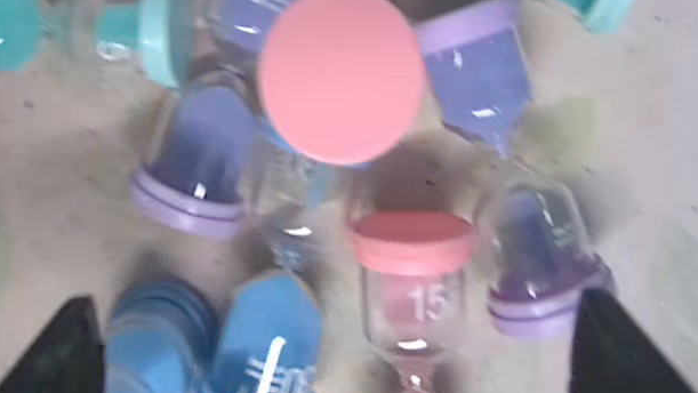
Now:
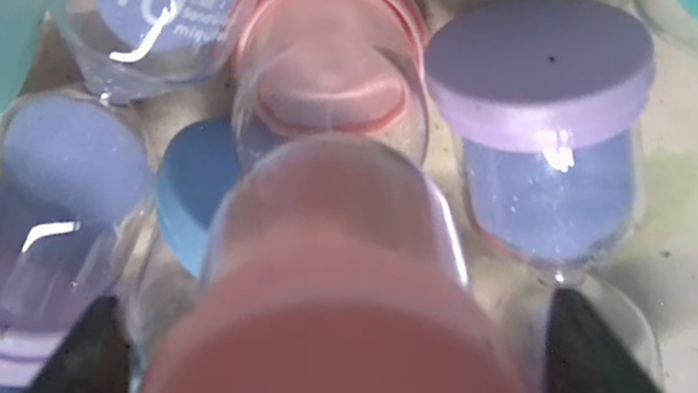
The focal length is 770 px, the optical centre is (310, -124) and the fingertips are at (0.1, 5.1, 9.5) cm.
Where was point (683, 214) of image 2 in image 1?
[592, 139]
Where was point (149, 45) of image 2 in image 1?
[255, 17]
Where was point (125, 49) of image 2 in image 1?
[243, 23]
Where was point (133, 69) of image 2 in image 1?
[249, 34]
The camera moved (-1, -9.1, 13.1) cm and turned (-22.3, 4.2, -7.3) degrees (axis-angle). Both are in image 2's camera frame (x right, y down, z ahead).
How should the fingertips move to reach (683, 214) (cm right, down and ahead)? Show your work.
Same point in image 1: (592, 139)
Lens distortion: small
With the camera's turn undone = (592, 139) rotated by (22.3, -4.2, 7.3) degrees = (500, -145)
Disparity in y = -145 − 214 = -359 px
Pixels from centre = -145 − (-124) = -21 px
Depth = (focal length × move down − pixels from centre × move ahead) ÷ disparity = (770 × (-9.1) − (-21) × 13.1) ÷ (-359) = (-7007 − (-275.1)) ÷ (-359) = -6731.9 ÷ (-359) = 18.8 cm
Right of the camera ≈ 9.1 cm
Down from the camera ≈ 7.7 cm
Offset = (right, down, depth) − fingertips = (9.1, 7.7, 18.8) − (0.1, 5.1, 9.5) = (9.0, 2.6, 9.3) cm
Between the fingers? no
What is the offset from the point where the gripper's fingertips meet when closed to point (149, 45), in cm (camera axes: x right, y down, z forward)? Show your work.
Same point in image 1: (255, 17)
Lens distortion: small
With the camera's turn undone = (255, 17) rotated by (22.3, -4.2, 7.3) degrees = (198, -298)
Disparity in y = -298 − 45 = -343 px
Pixels from centre = -298 − (-124) = -174 px
Depth = (focal length × move down − pixels from centre × move ahead) ÷ disparity = (770 × (-9.1) − (-174) × 13.1) ÷ (-343) = (-7007 − (-2279.4)) ÷ (-343) = -4727.6 ÷ (-343) = 13.8 cm
Right of the camera ≈ -2.9 cm
Down from the camera ≈ 2.8 cm
Offset = (right, down, depth) − fingertips = (-2.9, 2.8, 13.8) − (0.1, 5.1, 9.5) = (-3.0, -2.3, 4.3) cm
Between the fingers? no
